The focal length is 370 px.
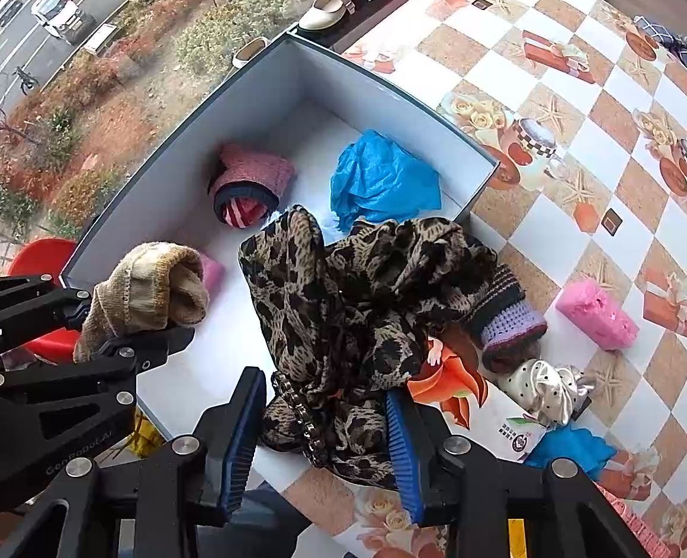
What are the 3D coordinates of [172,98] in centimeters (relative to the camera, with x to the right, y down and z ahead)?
(-85.6, -92.7, 154.8)

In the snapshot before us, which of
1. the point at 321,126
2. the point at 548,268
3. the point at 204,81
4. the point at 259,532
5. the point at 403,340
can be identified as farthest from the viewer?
the point at 204,81

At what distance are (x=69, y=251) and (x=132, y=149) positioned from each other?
1263 mm

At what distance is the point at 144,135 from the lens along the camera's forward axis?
1.526 meters

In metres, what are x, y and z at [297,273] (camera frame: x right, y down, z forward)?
(-0.013, -0.002, 0.099)

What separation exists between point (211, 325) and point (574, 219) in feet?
1.152

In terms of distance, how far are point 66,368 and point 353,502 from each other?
255 millimetres

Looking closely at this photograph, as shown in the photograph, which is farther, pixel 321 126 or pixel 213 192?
pixel 321 126

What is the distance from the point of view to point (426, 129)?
0.245 metres

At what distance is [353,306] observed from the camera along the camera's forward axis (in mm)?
104

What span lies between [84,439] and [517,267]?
1.048 ft

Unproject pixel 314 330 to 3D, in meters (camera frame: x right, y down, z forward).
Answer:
(-0.007, 0.013, 0.094)

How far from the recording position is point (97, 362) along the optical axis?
12.4cm

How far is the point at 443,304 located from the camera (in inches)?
4.04

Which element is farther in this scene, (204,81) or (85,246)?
(204,81)

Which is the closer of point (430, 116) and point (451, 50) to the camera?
point (430, 116)

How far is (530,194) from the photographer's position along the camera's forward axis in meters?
0.302

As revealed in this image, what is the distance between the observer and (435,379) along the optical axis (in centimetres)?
22.6

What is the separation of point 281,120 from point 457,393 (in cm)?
29.6

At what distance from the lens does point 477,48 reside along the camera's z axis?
33.4 cm

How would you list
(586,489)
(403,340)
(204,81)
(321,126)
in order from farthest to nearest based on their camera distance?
(204,81)
(321,126)
(403,340)
(586,489)

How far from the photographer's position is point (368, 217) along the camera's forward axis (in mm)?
284

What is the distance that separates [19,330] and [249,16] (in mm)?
2139
